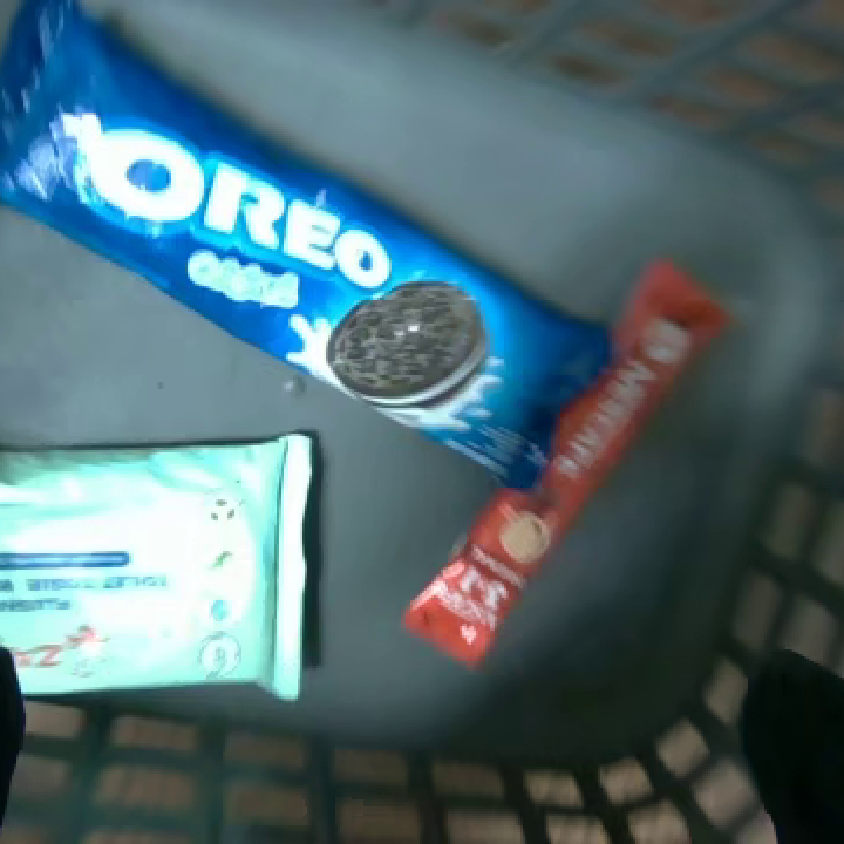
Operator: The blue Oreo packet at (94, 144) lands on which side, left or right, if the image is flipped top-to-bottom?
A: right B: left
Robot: B: left
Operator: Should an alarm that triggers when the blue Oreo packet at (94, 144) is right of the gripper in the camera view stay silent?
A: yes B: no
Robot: A: yes
